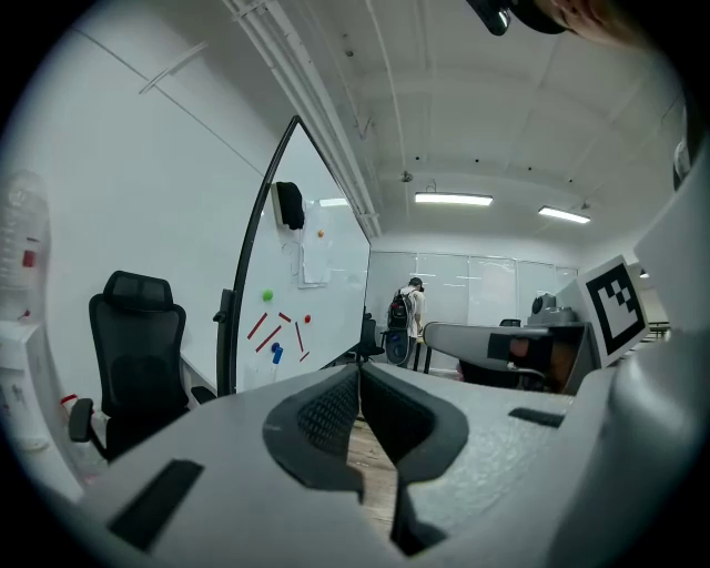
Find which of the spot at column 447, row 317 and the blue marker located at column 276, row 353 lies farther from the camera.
It would be the spot at column 447, row 317.
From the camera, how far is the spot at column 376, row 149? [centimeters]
Around 243.1 centimeters.
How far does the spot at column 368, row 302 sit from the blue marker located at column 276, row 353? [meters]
approx 3.041 meters
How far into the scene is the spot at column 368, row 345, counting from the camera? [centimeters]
The depth is 283.2 centimeters.
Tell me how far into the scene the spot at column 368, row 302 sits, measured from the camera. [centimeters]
Approximately 335.7 centimeters.
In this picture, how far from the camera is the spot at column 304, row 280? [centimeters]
The spot at column 304, row 280 sits about 54.3 centimeters away.
